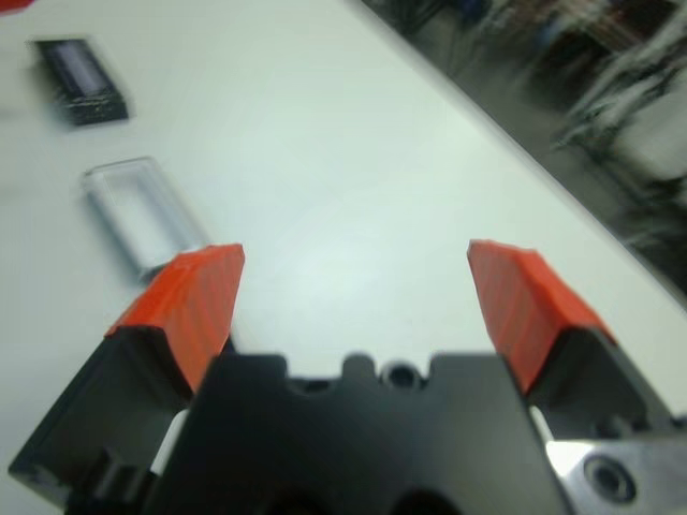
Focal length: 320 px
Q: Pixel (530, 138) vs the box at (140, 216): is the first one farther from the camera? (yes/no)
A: Yes
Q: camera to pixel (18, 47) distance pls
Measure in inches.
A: 12 in
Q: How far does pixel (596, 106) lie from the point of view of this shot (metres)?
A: 2.34 m
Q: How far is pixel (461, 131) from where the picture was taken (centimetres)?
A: 52 cm
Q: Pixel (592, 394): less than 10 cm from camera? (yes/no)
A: Yes
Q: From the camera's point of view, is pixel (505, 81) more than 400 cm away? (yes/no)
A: No
